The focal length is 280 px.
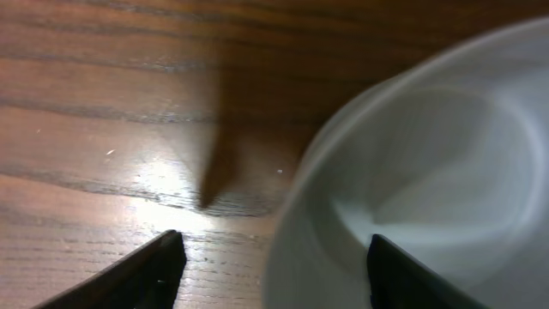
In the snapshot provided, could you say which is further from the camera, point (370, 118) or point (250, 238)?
point (250, 238)

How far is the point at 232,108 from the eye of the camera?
0.317 ft

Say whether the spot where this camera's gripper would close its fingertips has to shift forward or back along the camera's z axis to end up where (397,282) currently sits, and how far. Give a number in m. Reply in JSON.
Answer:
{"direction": "back", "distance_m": 0.024}

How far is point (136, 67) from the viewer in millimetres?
91

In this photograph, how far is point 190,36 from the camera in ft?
0.29

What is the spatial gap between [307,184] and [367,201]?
0.077 ft

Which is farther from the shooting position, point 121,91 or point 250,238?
point 250,238

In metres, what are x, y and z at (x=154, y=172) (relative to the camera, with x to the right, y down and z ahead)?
(-0.044, 0.007, 0.104)

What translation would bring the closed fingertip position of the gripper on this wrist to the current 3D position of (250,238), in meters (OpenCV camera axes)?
(-0.009, 0.000, 0.020)

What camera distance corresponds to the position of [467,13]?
0.09 meters

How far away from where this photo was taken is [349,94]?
0.10 m

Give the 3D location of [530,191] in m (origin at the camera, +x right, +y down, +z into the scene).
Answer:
(0.095, 0.014, 0.101)

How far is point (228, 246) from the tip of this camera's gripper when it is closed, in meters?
0.03

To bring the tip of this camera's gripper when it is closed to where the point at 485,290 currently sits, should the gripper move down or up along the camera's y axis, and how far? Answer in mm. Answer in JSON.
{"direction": "down", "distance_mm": 22}

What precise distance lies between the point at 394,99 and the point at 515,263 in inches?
3.39

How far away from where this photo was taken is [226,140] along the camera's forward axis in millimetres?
100

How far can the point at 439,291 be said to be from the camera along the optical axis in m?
0.06

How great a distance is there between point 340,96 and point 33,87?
104 mm

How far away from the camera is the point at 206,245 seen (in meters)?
0.12

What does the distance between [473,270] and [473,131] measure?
0.06 metres

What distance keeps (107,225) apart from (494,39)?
156 millimetres

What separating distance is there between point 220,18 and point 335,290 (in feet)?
0.37

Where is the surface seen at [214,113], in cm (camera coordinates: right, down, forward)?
(-2.0, -1.4, 9.7)

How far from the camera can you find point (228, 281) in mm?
122
